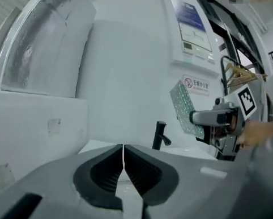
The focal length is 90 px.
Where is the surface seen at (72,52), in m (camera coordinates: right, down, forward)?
(-0.310, -0.281, 0.296)

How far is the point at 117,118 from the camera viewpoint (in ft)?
1.591

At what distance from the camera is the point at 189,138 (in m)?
0.544

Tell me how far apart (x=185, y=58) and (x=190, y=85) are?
182 millimetres

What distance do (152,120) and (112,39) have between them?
59.4 centimetres

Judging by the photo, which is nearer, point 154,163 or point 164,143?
point 154,163

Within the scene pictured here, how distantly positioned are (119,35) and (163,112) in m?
0.592

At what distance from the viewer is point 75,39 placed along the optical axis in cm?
28.8

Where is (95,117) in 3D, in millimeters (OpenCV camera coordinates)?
(-237, 50, 468)

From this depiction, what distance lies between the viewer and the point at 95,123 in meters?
0.469

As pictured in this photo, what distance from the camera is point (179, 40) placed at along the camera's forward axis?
47.3 centimetres

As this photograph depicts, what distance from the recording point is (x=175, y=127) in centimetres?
52.9

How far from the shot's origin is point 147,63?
49.4 cm

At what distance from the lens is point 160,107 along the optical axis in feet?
1.684

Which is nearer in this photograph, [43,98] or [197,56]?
[43,98]

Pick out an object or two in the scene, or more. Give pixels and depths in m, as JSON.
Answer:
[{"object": "black tap", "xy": [160, 135], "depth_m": 0.396}]

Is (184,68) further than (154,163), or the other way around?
(184,68)

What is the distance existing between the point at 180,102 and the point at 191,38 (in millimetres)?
681
